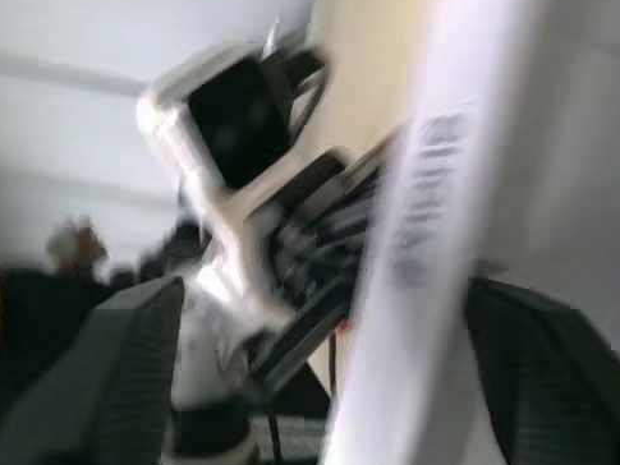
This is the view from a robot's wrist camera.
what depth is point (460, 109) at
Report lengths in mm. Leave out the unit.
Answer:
97
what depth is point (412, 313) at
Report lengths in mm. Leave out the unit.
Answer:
95
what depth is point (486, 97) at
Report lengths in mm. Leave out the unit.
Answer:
96
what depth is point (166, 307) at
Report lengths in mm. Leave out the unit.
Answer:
88
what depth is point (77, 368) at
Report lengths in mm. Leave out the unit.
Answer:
63
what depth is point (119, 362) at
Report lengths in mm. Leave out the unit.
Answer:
65
